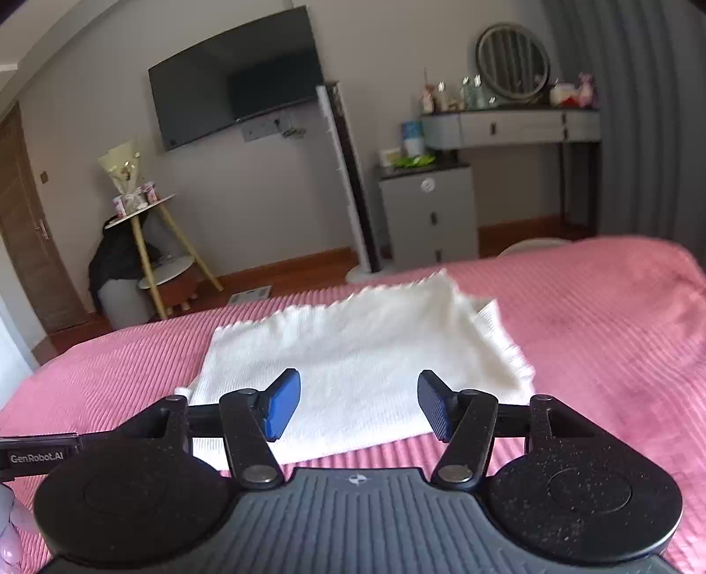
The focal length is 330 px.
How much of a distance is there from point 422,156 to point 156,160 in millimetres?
1549

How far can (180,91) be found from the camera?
142.2 cm

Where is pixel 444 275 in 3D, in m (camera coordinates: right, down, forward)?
(0.141, -0.018, 0.497)

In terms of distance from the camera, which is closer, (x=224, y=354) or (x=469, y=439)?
(x=469, y=439)

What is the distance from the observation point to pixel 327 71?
55.95 inches

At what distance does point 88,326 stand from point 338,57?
8.598 feet

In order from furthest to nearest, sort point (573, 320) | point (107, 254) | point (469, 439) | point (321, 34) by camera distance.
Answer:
point (107, 254)
point (321, 34)
point (573, 320)
point (469, 439)

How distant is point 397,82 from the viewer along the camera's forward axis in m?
1.44

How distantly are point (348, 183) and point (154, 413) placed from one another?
1512 mm

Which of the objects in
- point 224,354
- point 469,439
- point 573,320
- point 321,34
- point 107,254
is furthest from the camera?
point 107,254

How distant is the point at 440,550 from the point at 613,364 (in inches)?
14.49

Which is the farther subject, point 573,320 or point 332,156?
point 332,156

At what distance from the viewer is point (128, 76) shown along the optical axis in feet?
4.51

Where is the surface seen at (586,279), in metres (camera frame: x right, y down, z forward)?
(0.355, -0.014, 0.415)

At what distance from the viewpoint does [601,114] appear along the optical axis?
1.07 meters

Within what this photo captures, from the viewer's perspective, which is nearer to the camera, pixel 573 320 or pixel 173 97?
pixel 573 320

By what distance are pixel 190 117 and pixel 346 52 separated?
2.964ft

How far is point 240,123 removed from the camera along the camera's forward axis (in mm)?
1615

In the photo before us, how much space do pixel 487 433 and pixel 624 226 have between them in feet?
5.56

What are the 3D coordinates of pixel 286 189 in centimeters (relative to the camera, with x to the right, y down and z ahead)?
(-37.6, -55.3, 180.0)

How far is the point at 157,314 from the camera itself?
6.281 feet

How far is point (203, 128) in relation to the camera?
1.54 metres

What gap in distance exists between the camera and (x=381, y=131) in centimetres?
156.4
